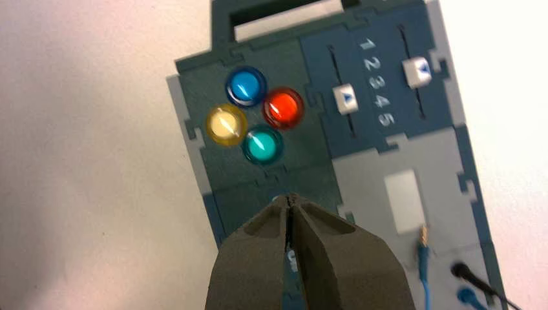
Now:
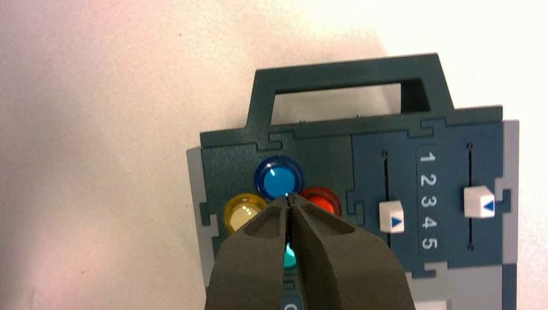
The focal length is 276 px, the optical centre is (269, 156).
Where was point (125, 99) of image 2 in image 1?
[116, 72]
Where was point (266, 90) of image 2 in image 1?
[221, 14]
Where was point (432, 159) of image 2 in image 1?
[371, 44]
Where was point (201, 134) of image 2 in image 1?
[176, 61]
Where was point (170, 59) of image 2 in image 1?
[148, 29]
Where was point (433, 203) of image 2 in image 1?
[380, 81]
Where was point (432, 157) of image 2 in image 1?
[371, 42]
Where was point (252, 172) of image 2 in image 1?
[223, 85]
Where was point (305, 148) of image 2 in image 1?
[263, 56]
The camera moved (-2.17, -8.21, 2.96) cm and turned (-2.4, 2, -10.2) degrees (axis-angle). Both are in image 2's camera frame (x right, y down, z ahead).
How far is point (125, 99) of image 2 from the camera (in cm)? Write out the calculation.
Match in image 1: (116, 72)
Lens distortion: small
With the camera's turn undone = (116, 72) rotated by (2.4, -2, 10.2) degrees = (120, 30)
Disparity in y = 30 − 99 = -69 px
Pixels from centre = 30 − 156 = -126 px
Depth = (focal length × move down − pixels from centre × move ahead) ÷ disparity = (276 × (-8.21) − (-126) × 2.96) ÷ (-69) = (-2265.96 − (-372.96)) ÷ (-69) = -1893 ÷ (-69) = 27.4 cm
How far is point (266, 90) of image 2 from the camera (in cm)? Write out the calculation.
Match in image 1: (221, 14)
Lens distortion: small
With the camera's turn undone = (221, 14) rotated by (2.4, -2, 10.2) degrees = (238, -9)
Disparity in y = -9 − 90 = -99 px
Pixels from centre = -9 − 156 = -165 px
Depth = (focal length × move down − pixels from centre × move ahead) ÷ disparity = (276 × (-8.21) − (-165) × 2.96) ÷ (-99) = (-2265.96 − (-488.4)) ÷ (-99) = -1777.56 ÷ (-99) = 18.0 cm
